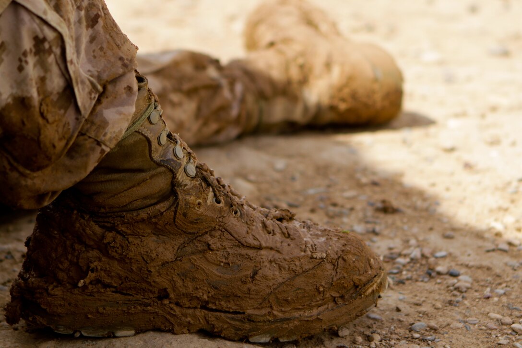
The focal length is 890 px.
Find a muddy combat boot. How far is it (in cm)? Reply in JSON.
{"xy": [183, 253], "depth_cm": 71.5}
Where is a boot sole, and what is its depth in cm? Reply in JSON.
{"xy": [203, 319], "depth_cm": 72.7}
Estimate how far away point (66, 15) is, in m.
0.608
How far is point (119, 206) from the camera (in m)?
0.687
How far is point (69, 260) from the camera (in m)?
0.696
